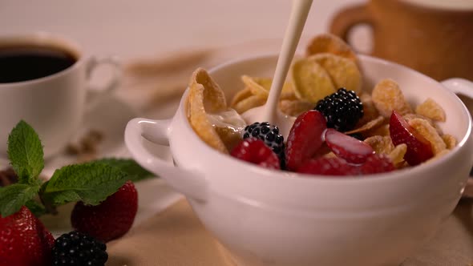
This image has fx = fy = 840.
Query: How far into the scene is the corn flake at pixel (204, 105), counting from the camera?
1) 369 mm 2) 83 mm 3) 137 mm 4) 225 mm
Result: 1
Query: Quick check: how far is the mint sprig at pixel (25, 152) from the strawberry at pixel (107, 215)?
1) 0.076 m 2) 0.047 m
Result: 2
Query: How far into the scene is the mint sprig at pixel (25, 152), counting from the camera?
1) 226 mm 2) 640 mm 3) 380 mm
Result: 3
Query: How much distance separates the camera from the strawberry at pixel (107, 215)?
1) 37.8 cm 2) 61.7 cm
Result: 1
